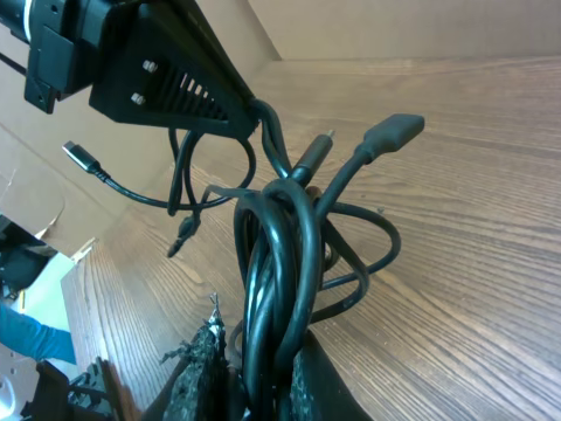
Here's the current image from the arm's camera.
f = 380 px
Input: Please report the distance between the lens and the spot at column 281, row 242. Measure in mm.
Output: about 87 mm
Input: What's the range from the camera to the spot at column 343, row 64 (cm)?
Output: about 81.9 cm
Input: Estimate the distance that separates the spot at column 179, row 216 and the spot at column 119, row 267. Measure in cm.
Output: about 16.9 cm
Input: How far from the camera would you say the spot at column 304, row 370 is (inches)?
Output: about 2.8 in
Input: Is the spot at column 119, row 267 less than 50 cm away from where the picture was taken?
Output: no
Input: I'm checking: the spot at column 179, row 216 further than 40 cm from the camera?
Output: yes
